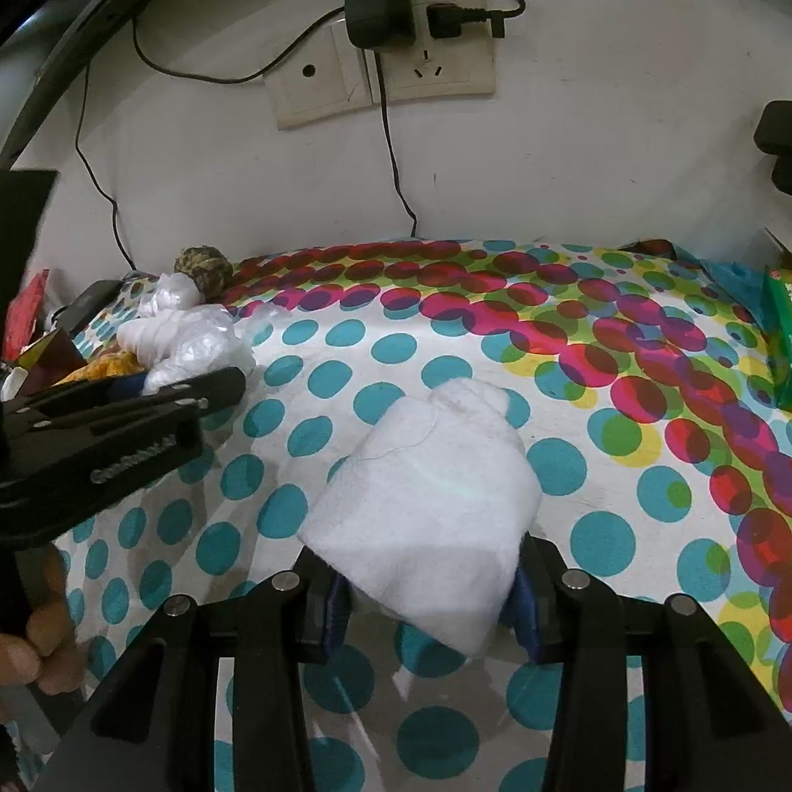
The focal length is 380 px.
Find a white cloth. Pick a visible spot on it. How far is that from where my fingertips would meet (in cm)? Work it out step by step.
Where the fingertips would meet: pixel (429, 517), depth ≈ 12.9 cm
White cloth: pixel (426, 515), depth ≈ 8.1 cm
Forward = object depth - fingertip depth = 8.1 - 12.9 = -4.8 cm
Right of the fingertips ≈ -0.1 cm
Down from the fingertips ≈ -1.4 cm
Total distance = sqrt(forward^2 + right^2 + down^2) = sqrt((-4.8)^2 + (-0.1)^2 + (-1.4)^2) = 5.0 cm
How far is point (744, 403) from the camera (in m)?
0.14
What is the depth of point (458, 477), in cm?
8.6
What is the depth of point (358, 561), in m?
0.08
